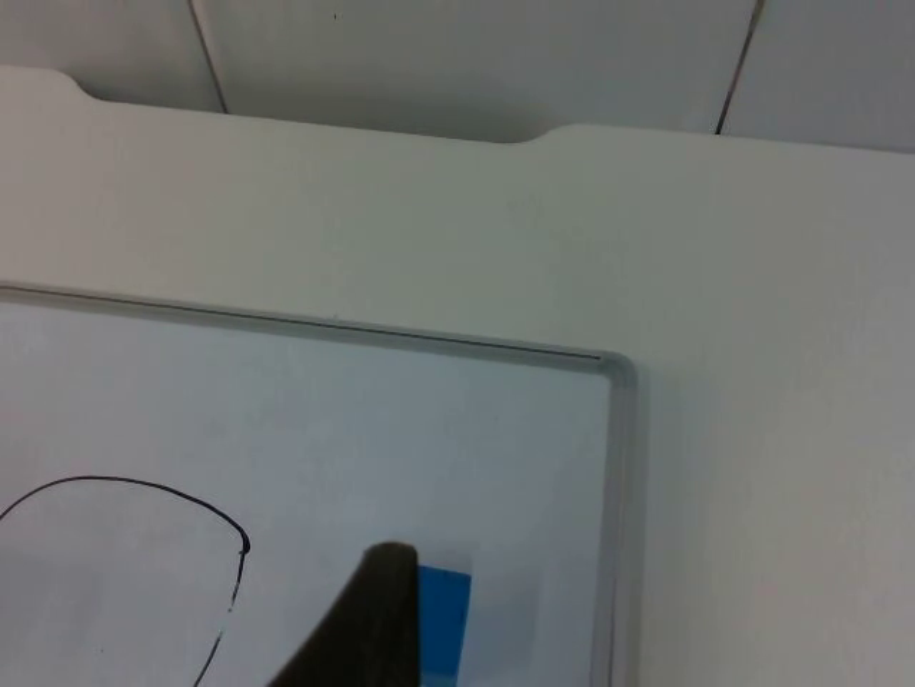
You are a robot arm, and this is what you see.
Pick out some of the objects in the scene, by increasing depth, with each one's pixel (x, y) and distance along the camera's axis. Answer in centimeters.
blue block: [443, 594]; 43.0 cm
whiteboard: [206, 491]; 51.8 cm

